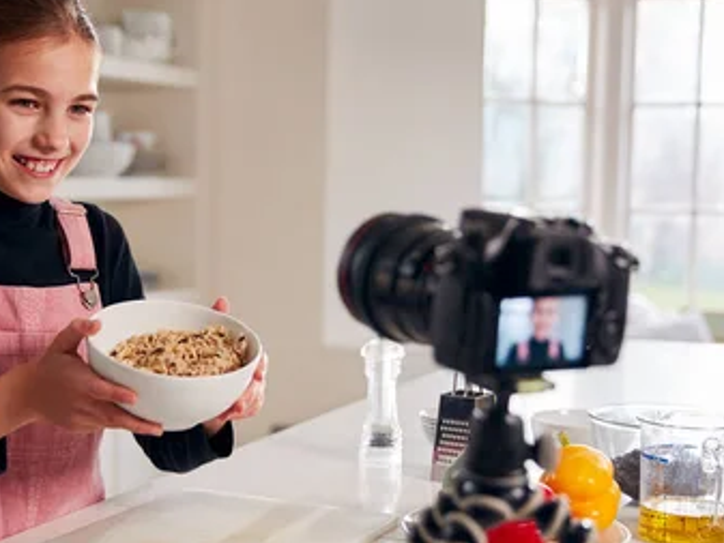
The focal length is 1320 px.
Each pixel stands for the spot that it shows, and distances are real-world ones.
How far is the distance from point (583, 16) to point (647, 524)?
14.9 feet

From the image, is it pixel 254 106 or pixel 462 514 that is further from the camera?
pixel 254 106

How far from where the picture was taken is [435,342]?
818mm

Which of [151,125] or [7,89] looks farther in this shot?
[151,125]

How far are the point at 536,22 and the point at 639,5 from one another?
17.8 inches

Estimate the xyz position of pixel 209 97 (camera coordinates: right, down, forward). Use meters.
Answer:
(-0.57, -0.65, 4.92)

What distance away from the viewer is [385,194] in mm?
4911

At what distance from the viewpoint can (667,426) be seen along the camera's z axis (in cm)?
141

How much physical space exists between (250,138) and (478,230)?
4190 millimetres

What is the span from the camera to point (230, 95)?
16.2 feet

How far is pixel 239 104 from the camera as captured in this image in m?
4.93

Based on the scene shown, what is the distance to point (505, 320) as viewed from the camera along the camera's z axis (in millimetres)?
791

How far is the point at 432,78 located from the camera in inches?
194

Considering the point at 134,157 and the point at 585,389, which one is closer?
the point at 585,389

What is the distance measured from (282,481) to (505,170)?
4.10 meters

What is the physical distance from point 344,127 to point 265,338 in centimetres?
84

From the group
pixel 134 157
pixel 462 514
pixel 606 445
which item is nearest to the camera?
pixel 462 514

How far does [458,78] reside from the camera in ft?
16.3

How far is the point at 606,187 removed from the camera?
224 inches

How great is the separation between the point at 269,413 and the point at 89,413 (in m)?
3.82

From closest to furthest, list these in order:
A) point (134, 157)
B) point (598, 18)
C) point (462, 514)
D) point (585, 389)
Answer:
point (462, 514) → point (585, 389) → point (134, 157) → point (598, 18)

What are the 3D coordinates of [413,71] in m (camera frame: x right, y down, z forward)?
(0.19, -0.74, 4.92)

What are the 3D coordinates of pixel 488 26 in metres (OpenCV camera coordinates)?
(0.52, -1.01, 5.45)
